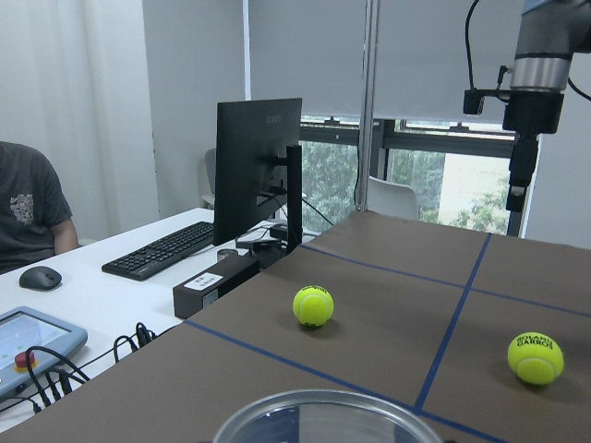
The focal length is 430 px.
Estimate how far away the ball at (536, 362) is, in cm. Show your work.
True size ≈ 6.8 cm
Endpoints: (536, 332), (536, 384)
Size in the image = 384 - 332 = 52 px
Distance from the camera = focal length * true size / size in the image = 430 * 6.8 / 52 = 56.2 cm
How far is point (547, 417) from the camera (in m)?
0.534
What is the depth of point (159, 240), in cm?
130.1
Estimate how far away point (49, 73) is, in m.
2.130
